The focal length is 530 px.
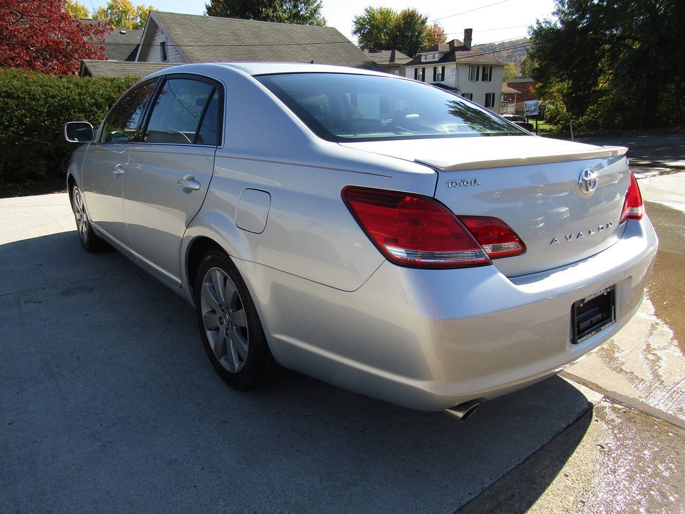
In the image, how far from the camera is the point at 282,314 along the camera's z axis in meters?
2.27

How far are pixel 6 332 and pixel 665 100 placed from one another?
108 feet

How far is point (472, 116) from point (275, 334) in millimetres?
1707

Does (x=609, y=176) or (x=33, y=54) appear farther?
(x=33, y=54)

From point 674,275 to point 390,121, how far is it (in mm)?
3398

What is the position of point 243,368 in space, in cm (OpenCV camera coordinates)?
(-50, 56, 266)

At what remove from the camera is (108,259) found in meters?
5.16

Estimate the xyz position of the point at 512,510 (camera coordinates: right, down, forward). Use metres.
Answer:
(0.65, 0.97, 2.01)

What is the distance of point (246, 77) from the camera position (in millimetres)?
2783

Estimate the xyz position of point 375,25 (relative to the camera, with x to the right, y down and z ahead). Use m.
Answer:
(5.09, -35.11, 79.88)

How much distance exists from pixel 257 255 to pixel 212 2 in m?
57.4

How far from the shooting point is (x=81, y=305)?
13.1 feet

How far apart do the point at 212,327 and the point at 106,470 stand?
0.88m

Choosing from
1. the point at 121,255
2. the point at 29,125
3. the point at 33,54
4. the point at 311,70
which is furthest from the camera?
the point at 33,54

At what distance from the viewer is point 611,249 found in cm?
239

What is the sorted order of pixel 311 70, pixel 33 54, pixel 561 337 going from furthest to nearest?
pixel 33 54, pixel 311 70, pixel 561 337

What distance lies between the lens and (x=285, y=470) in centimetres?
224

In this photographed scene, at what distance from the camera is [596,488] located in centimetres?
213

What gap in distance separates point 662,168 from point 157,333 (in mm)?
12440

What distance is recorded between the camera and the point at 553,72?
30.4m

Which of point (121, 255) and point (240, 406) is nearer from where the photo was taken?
point (240, 406)

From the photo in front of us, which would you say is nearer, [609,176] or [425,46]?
[609,176]

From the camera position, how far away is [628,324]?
3744mm
